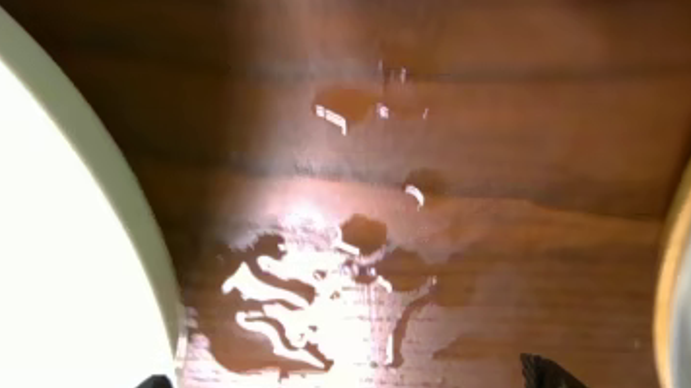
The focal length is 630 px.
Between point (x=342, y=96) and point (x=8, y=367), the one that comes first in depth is point (x=342, y=96).
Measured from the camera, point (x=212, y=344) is 18.3 cm away.
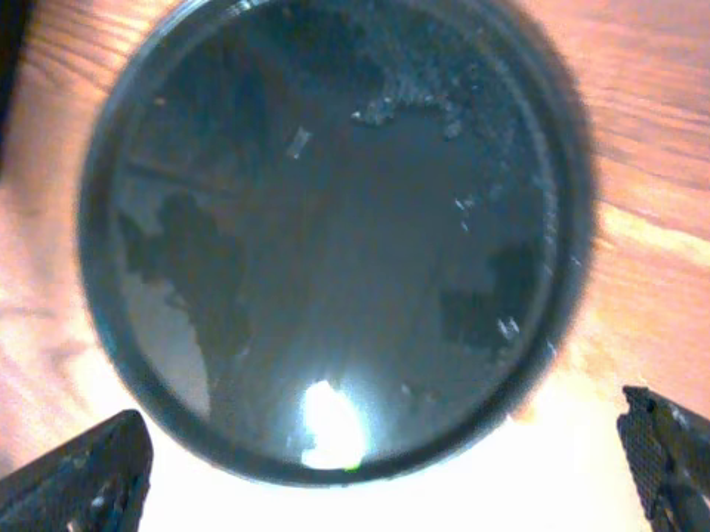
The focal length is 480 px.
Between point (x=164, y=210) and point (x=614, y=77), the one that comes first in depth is point (x=614, y=77).
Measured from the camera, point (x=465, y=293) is 31.3 cm away.
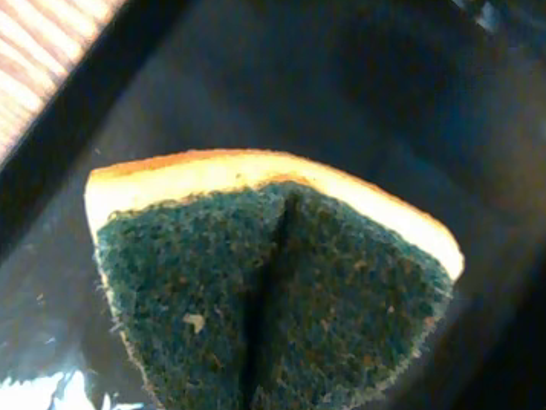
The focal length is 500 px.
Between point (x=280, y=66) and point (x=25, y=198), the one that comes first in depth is point (x=25, y=198).
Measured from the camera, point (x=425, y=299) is 7.2 cm away.
